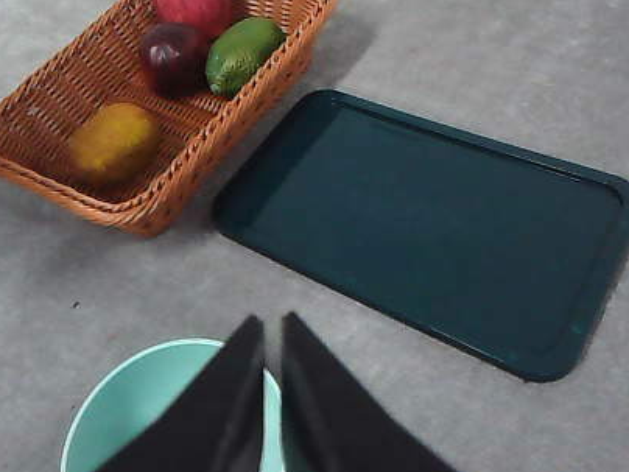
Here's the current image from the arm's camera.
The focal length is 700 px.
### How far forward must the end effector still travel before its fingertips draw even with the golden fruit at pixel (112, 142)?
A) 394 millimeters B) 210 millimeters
A

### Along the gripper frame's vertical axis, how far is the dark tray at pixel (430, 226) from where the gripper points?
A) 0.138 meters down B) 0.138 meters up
A

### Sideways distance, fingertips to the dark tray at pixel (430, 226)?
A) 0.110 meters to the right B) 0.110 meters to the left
A

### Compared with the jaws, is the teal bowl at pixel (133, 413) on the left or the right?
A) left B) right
A

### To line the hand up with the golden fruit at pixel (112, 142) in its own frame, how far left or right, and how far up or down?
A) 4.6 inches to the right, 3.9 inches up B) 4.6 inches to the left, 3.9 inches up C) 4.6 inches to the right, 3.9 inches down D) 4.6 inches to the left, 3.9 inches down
D

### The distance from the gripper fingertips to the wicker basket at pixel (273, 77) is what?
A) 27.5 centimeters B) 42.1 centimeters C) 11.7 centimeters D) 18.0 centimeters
B

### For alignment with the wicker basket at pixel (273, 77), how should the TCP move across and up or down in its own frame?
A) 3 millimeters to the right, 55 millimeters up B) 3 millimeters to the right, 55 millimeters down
B

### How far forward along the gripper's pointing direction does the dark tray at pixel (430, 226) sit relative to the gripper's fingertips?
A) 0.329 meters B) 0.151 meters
A

